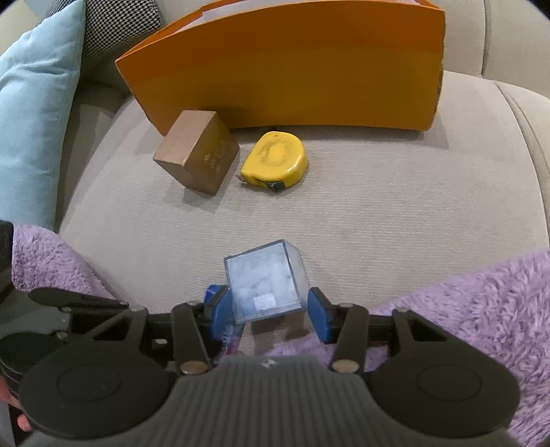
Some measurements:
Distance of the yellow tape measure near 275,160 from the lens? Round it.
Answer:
8 inches
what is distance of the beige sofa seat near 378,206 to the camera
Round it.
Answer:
7 inches
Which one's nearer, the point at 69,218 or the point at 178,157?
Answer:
the point at 178,157
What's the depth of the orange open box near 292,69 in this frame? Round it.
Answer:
7 inches
